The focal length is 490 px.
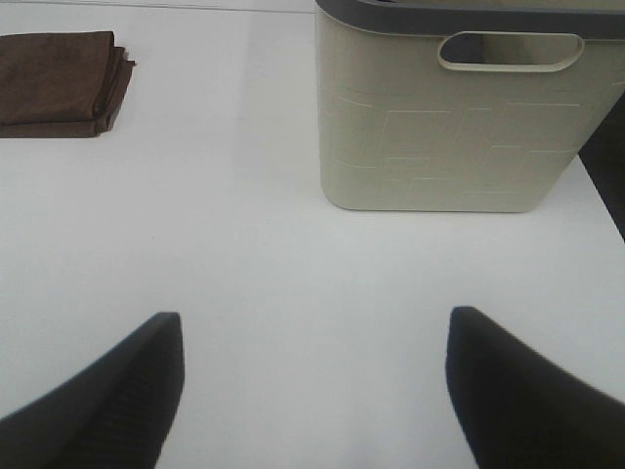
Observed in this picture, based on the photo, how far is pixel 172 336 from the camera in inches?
4.29

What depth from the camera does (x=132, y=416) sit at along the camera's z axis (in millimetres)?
89

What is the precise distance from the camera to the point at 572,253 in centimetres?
43.8

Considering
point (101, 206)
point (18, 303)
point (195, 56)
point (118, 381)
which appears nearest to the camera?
point (118, 381)

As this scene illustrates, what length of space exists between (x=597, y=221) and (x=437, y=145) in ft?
0.65

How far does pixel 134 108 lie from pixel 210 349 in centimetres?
30.7

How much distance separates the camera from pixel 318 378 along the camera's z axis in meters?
0.36

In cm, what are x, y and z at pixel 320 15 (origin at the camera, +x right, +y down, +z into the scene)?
(0.5, -13.0, 31.5)

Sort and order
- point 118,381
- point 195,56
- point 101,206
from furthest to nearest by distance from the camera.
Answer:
point 195,56, point 101,206, point 118,381

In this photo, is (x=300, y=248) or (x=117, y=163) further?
(x=117, y=163)

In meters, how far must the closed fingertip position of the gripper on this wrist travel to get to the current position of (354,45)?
0.24

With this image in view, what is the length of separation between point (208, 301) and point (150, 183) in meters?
0.15

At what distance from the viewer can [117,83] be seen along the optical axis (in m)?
0.57

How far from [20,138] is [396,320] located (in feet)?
1.38

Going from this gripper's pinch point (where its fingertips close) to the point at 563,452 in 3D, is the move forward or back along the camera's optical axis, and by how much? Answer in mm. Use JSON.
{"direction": "back", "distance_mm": 49}

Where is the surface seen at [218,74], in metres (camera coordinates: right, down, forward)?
(-0.115, -0.174, 0.596)

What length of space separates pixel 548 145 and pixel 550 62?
6.7cm

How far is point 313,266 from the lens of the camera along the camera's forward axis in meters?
0.42

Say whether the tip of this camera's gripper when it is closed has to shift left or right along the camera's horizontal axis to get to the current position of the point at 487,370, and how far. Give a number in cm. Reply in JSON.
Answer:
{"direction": "right", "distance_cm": 3.5}

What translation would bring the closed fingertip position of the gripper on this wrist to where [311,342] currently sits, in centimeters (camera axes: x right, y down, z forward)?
(-0.1, 6.5, 25.5)

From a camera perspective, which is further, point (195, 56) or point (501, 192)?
point (195, 56)

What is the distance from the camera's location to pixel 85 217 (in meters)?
0.45

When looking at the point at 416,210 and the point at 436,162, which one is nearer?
the point at 436,162

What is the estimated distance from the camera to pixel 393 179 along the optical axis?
0.41 metres

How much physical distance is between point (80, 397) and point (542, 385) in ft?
0.25

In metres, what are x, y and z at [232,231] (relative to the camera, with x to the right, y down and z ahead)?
(-0.072, 0.012, 0.442)

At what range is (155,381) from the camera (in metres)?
0.10
